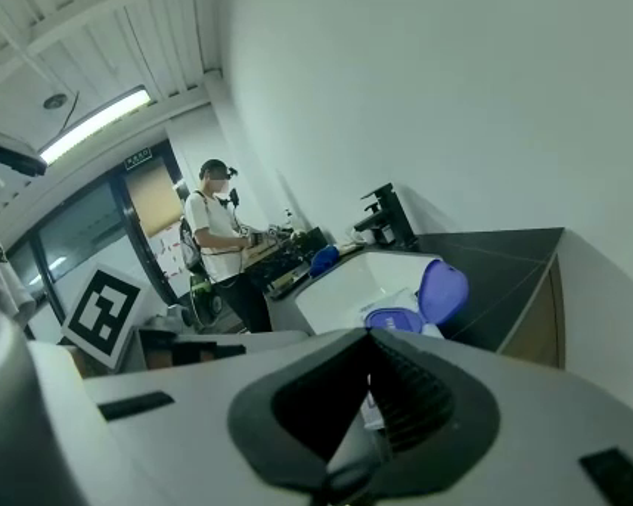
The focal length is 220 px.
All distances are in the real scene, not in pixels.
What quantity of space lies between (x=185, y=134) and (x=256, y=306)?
207.8 centimetres

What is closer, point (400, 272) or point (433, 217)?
point (433, 217)

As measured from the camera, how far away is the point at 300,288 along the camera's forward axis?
0.763 meters

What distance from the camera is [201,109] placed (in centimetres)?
225.9

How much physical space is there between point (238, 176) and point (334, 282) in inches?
81.10

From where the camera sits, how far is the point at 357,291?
0.725m

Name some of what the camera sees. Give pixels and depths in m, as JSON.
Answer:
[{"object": "pack", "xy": [391, 322], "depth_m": 0.272}]

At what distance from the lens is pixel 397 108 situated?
1.368ft

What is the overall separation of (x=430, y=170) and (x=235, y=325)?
2.974m

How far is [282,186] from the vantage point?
5.652ft

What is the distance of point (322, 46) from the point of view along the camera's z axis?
51.0cm

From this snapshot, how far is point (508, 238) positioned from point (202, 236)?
162.8 centimetres

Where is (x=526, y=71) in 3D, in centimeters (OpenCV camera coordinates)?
(26.7, -24.0, 15.0)

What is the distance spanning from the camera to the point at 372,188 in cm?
68.7

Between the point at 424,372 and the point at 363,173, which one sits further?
the point at 363,173

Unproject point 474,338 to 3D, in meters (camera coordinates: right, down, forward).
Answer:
(0.171, 0.104, 0.207)

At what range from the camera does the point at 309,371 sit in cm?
7.2

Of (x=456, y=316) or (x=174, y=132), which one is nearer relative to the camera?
(x=456, y=316)
